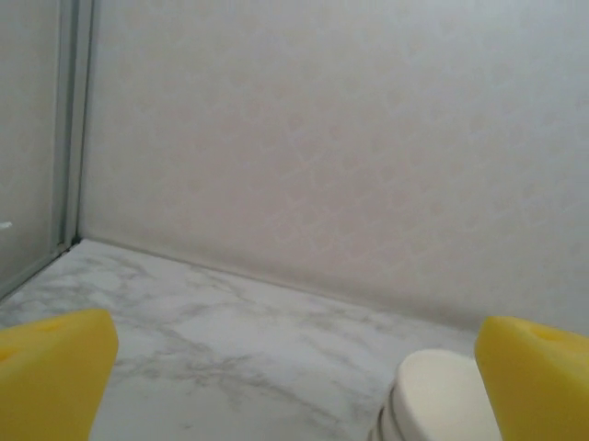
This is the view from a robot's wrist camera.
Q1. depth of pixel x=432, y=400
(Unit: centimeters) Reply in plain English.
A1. From where the picture was taken, pixel x=432, y=400 is about 18.4 centimeters away.

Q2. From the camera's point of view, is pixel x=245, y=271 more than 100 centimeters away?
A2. No

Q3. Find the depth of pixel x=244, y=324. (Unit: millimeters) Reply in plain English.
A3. Seen from the camera, pixel x=244, y=324 lies at a depth of 490 millimeters.

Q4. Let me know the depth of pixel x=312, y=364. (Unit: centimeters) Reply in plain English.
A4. Pixel x=312, y=364 has a depth from the camera of 45.8 centimeters.

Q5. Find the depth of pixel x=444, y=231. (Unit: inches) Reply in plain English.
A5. Pixel x=444, y=231 appears at a camera distance of 23.3 inches.

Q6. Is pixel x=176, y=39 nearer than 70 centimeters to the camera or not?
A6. Yes

